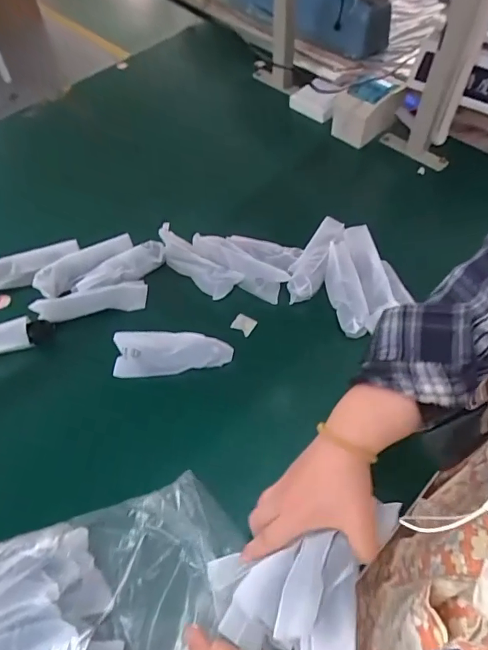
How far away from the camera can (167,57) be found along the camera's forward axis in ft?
3.064

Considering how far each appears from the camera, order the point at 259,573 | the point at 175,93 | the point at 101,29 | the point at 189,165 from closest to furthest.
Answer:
the point at 259,573, the point at 175,93, the point at 189,165, the point at 101,29

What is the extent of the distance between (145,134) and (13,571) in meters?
0.960

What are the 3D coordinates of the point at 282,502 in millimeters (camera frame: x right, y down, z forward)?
(32, 151, 389)

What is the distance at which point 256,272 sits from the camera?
0.642 metres

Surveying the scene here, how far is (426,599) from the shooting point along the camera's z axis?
12.83 inches

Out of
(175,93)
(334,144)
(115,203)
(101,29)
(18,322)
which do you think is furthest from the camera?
(101,29)

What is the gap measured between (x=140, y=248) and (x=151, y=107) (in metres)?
0.518

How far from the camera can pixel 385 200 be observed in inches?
35.11

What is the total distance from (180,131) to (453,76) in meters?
0.581

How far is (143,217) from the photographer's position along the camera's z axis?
1341 mm

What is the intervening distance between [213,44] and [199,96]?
4.32 inches

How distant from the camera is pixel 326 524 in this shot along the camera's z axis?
1.203ft

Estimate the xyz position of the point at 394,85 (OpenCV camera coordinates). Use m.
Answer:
(0.263, -0.419, 0.800)

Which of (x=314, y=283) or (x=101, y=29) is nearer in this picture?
(x=314, y=283)

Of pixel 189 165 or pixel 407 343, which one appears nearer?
pixel 407 343

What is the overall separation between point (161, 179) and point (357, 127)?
56.2cm

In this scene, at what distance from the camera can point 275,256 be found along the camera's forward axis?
2.174 ft

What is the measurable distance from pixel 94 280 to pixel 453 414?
1.591 feet

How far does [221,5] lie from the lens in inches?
36.66

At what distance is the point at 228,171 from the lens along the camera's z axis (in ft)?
3.678

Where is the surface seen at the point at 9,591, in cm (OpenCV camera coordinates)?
(-20.4, 23.2, 40.0)

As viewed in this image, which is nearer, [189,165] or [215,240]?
[215,240]
